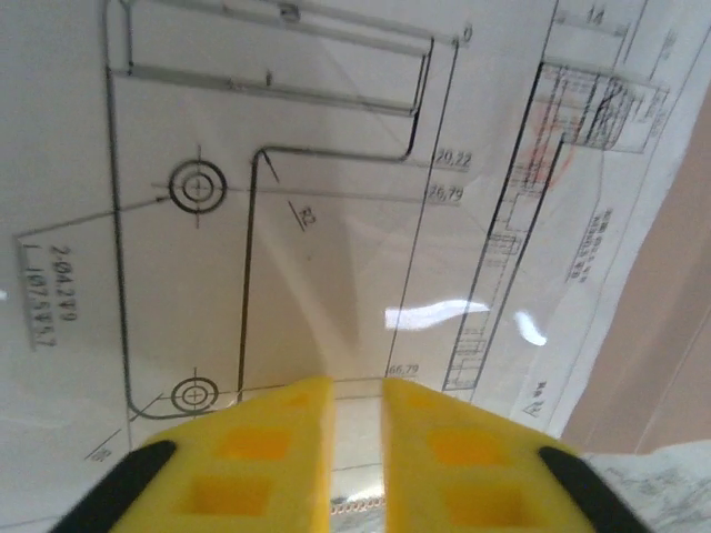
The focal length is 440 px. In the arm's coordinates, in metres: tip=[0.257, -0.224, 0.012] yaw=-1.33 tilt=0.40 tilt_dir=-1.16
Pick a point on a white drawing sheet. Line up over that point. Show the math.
White drawing sheet: pixel (278, 222)
Spot straight below the gripper: (357, 399)
Offset right in the image ~ -0.015 m
Offset up in the image ~ 0.044 m
Image right, in the arm's axes = (cos(yaw), sin(yaw)) = (cos(-1.33), sin(-1.33)) = (0.238, -0.971)
Image up, in the arm's axes = (-sin(yaw), cos(yaw)) = (0.971, 0.238)
Move = offset right * image right + offset up * image up = -0.015 * (0.238, -0.971) + 0.044 * (0.971, 0.238) = (0.039, 0.025) m
New position = tip + move = (0.257, -0.224) + (0.039, 0.025) = (0.296, -0.199) m
Length of the move = sqrt(0.039**2 + 0.025**2) = 0.046 m
Lined up to begin with (within 0.02 m)? 0.046 >= 0.02, so no
